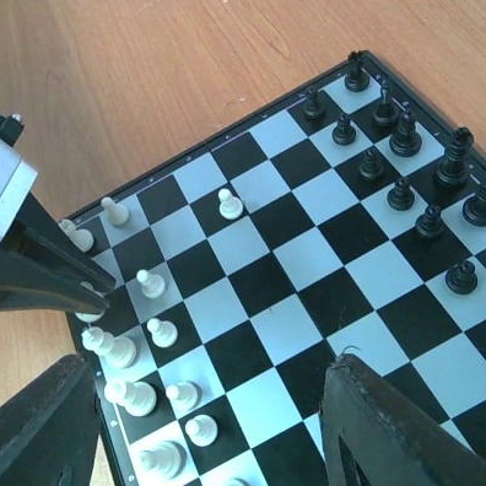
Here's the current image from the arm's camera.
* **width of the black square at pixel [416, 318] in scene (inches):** 1.2
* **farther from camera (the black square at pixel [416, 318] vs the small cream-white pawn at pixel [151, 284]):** small cream-white pawn
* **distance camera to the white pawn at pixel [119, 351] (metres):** 0.287
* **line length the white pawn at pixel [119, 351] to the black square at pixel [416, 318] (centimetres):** 17.0
